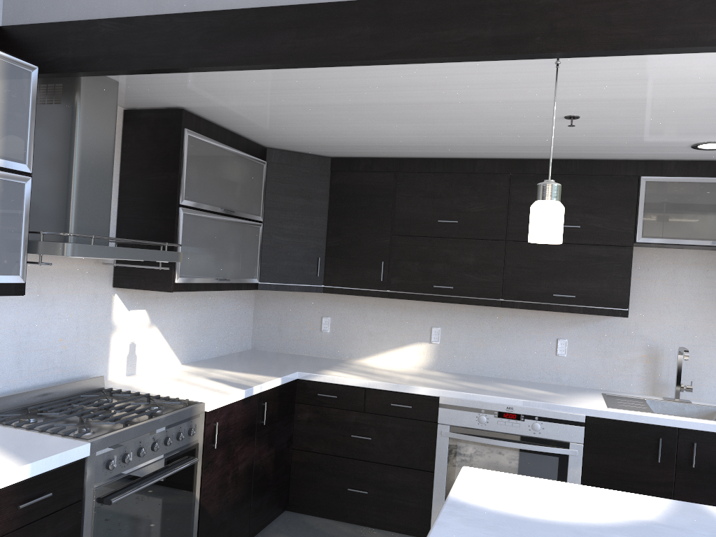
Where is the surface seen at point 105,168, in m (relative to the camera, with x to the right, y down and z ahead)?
(-1.08, -0.47, 2.64)

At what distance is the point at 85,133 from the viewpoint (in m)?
2.52

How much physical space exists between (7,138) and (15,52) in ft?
1.65

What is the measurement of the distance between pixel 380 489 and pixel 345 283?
4.28 ft

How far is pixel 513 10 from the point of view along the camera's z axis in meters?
1.81

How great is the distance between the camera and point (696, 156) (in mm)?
3404

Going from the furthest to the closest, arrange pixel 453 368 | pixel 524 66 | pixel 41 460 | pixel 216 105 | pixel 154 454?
pixel 453 368
pixel 216 105
pixel 154 454
pixel 524 66
pixel 41 460

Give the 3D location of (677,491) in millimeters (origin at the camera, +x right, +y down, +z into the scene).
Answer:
(1644, 1095, 3185)

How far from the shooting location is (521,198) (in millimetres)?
3759

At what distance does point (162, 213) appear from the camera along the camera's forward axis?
3.08 m

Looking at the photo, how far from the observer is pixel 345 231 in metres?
4.10

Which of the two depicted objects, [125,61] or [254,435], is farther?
[254,435]

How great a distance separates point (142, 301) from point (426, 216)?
1.78 metres

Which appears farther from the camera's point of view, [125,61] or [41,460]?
[125,61]

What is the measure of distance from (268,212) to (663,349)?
8.54ft

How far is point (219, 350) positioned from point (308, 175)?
133 centimetres

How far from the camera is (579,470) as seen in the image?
331 cm

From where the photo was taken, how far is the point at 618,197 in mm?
3594

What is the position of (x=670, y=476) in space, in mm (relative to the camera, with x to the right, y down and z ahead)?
(1613, 1023, 3196)

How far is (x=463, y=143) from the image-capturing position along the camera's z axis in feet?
11.4

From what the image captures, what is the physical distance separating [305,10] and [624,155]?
224 cm

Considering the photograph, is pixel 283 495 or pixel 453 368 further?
pixel 453 368

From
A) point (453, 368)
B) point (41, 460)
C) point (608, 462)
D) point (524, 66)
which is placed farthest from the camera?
point (453, 368)
